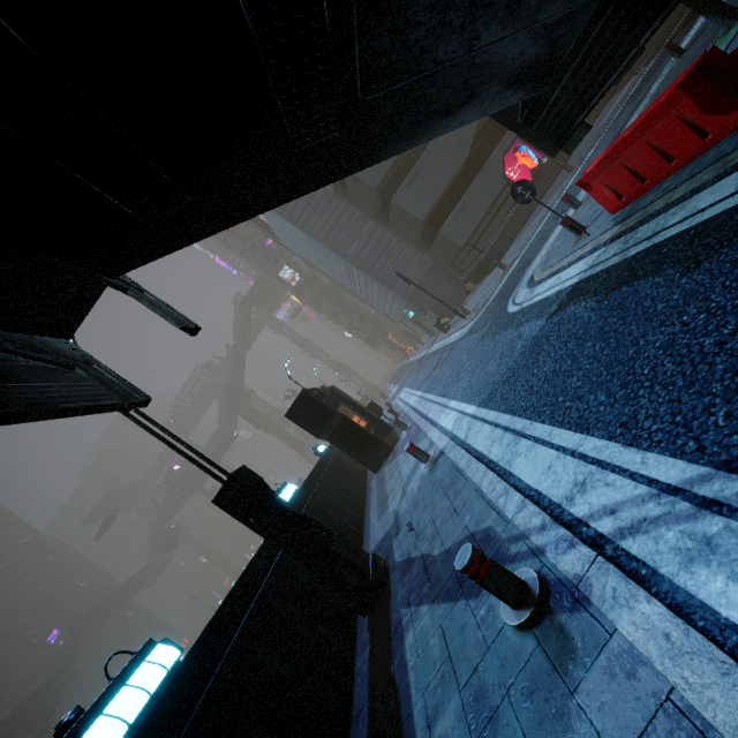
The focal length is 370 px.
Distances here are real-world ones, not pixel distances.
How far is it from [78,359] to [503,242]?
18.9 meters

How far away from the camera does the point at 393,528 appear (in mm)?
7355

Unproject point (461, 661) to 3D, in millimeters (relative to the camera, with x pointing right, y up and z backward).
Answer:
(805, -2536, -3201)

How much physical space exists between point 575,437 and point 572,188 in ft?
42.1

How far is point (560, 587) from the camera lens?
8.95 ft

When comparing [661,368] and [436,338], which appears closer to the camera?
[661,368]

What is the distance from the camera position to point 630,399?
131 inches

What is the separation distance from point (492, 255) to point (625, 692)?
19.4 m

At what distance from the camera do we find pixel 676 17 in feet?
51.5

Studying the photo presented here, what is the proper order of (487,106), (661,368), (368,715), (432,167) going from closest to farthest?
(661,368), (368,715), (487,106), (432,167)

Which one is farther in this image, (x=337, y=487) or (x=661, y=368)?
(x=337, y=487)

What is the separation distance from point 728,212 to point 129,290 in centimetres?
692

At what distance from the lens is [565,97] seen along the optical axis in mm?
4496

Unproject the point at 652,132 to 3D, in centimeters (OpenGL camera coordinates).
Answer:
(402, 337, -524)

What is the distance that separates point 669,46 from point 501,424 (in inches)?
474

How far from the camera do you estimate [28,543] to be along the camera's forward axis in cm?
6138

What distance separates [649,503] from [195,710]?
4226mm

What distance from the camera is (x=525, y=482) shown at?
4.11 m

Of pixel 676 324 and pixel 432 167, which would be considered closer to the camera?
pixel 676 324

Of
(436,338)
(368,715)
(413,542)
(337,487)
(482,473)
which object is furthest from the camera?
(436,338)

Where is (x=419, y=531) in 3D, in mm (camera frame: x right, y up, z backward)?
(819, -2646, -6027)

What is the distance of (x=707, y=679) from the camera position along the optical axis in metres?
1.65

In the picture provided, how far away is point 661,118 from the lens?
5.02 metres
